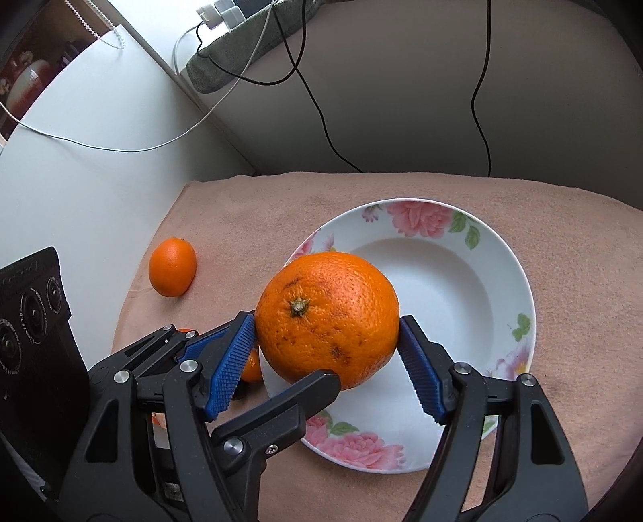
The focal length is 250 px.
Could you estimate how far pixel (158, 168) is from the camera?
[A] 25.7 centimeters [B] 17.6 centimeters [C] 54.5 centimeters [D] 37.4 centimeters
D

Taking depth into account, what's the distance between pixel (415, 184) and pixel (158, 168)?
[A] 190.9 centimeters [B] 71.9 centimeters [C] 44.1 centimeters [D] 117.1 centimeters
C

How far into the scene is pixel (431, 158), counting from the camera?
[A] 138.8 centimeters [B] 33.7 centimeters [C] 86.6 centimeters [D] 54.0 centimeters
B

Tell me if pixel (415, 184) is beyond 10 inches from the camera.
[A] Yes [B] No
B

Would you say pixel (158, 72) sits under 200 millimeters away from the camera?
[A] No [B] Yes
A

